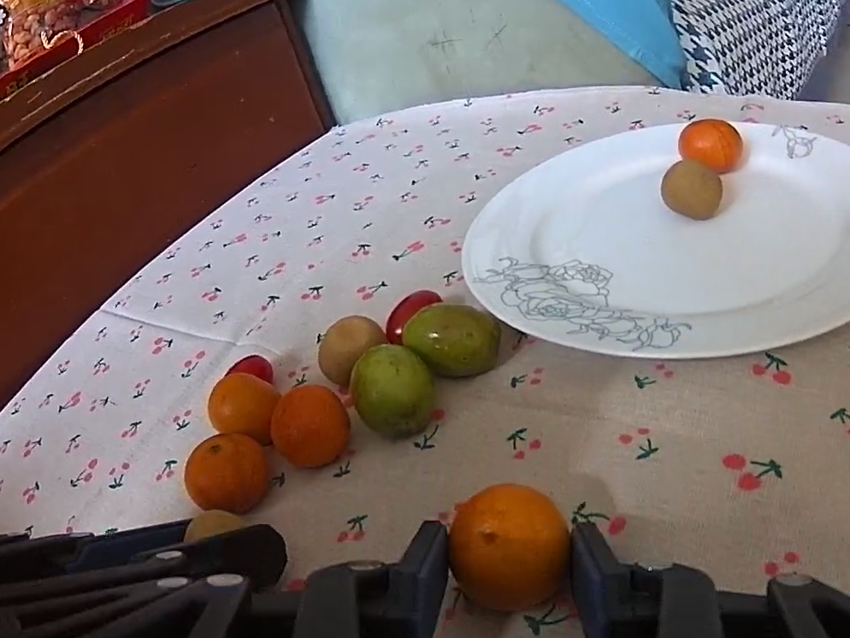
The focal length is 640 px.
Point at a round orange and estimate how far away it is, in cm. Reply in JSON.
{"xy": [508, 555], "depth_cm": 13.4}
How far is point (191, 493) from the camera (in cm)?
20.7
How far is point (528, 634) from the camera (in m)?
0.155
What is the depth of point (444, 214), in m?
0.350
